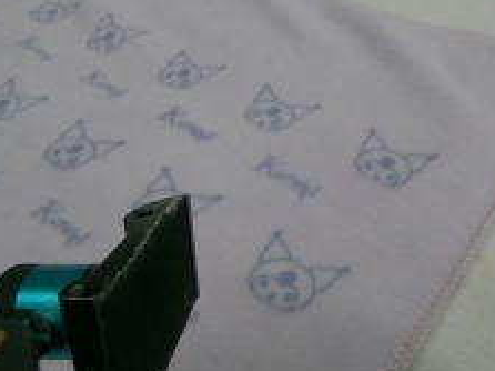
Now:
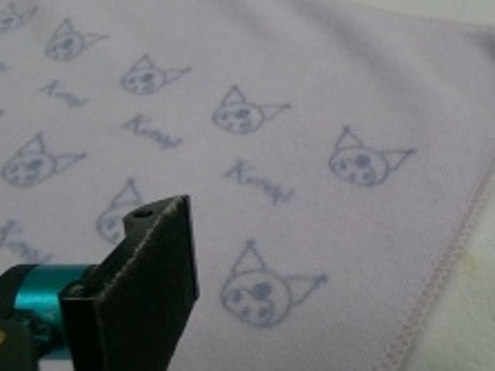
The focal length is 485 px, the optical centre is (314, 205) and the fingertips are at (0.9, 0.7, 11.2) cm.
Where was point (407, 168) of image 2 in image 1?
[430, 171]
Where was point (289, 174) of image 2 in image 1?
[316, 171]
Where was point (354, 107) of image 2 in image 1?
[380, 111]
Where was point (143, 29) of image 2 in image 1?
[181, 27]
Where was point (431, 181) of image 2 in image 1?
[452, 185]
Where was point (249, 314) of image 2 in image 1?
[275, 299]
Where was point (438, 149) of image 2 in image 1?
[460, 156]
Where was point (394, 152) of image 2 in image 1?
[417, 155]
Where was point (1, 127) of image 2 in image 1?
[45, 112]
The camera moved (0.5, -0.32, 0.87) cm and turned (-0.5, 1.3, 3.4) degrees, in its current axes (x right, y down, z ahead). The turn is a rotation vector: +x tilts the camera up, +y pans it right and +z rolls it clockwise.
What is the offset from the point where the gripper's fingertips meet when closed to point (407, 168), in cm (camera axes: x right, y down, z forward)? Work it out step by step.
Same point in image 1: (430, 171)
Lens distortion: small
With the camera's turn undone = (430, 171) rotated by (0.5, -1.3, -3.4) degrees = (416, 160)
Parallax in x = 416 - 407 = 9 px, too small to triangulate
Estimated depth ≈ 17.1 cm
Right of the camera = (x - centre x) * depth / focal length = (407 - 314) * 17.1 / 485 = 3.3 cm
Down from the camera = (y - centre y) * depth / focal length = (168 - 205) * 17.1 / 485 = -1.3 cm
From the fingertips = (right, down, depth) - fingertips = (3.3, -1.3, 17.1) - (0.9, 0.7, 11.2) = (2.4, -2.0, 5.9) cm
Would the fingertips close on that exact spot? no
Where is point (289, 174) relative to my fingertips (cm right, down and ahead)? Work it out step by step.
Same point in image 1: (316, 171)
Lens distortion: small
With the camera's turn undone = (316, 171) rotated by (0.5, -1.3, -3.4) degrees = (303, 167)
Parallax in x = 303 - 289 = 14 px
Pixels from centre = 303 - 314 = -11 px
Depth = (focal length * move right - pixels from centre * move ahead) / parallax = (485 * 0.5 - (-11) * 0.87) / 14 = (242.5 - (-9.57)) / 14 = 252.07 / 14 = 18.0 cm
Right of the camera = (x - centre x) * depth / focal length = (289 - 314) * 18.0 / 485 = -0.9 cm
Down from the camera = (y - centre y) * depth / focal length = (174 - 205) * 18.0 / 485 = -1.2 cm
From the fingertips = (right, down, depth) - fingertips = (-0.9, -1.2, 18.0) - (0.9, 0.7, 11.2) = (-1.8, -1.9, 6.8) cm
Would the fingertips close on that exact spot? no
